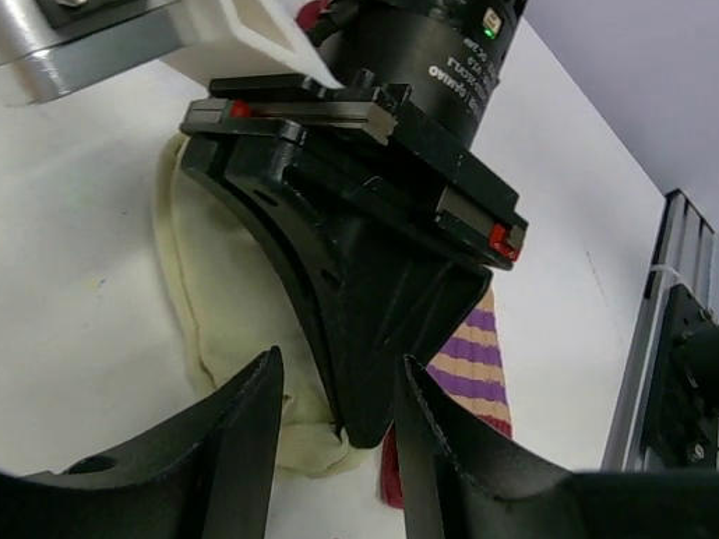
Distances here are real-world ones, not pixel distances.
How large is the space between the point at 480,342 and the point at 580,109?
15.02 inches

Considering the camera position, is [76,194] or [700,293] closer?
[76,194]

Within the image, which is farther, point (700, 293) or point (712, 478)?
point (700, 293)

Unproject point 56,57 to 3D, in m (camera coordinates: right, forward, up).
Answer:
(-0.060, 0.109, 0.042)

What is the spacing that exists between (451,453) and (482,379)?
208mm

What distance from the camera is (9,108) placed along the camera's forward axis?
0.685ft

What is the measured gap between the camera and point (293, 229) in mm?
152

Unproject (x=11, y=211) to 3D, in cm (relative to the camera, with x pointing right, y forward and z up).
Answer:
(-12.3, 19.2, 2.0)

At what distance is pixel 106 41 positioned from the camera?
0.372 ft

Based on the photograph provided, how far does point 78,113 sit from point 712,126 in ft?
2.050

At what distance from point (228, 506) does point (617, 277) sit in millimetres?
435

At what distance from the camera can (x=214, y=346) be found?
211mm

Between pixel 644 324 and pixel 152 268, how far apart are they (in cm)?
39.2

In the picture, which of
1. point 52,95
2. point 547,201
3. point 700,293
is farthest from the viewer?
point 700,293

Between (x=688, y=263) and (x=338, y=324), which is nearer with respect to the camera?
(x=338, y=324)

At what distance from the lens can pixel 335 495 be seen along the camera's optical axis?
8.50 inches

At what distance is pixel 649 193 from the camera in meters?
0.586

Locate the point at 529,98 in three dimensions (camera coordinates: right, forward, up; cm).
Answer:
(15.4, 50.2, 15.4)

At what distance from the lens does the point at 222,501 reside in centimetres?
8.5

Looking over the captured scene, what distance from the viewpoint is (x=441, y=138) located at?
0.480 feet

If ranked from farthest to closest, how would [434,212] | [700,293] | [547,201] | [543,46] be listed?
[543,46]
[700,293]
[547,201]
[434,212]

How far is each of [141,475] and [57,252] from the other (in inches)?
6.15

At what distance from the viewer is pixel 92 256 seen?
0.663 feet
